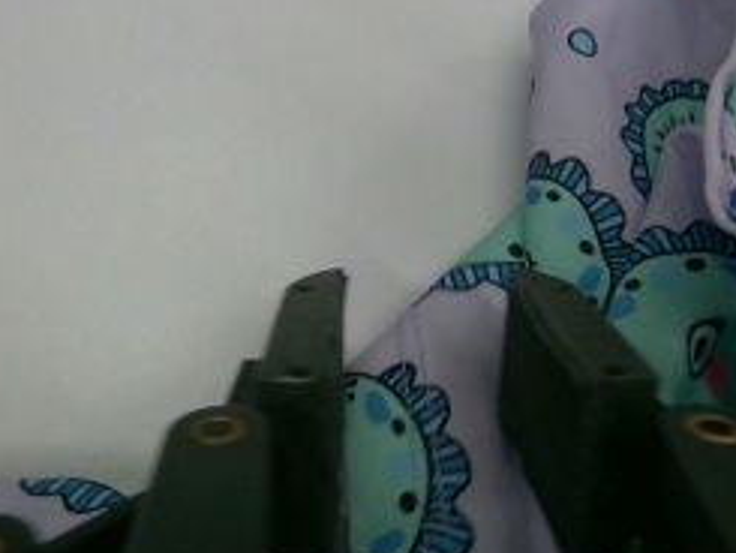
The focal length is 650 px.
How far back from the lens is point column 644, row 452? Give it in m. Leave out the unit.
0.073

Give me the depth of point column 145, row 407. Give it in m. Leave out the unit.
0.110

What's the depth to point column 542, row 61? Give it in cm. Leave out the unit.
12.2

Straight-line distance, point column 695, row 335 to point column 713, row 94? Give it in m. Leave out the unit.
0.037

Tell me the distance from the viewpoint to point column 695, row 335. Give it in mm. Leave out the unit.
96

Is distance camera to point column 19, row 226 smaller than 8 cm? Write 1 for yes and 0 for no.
0

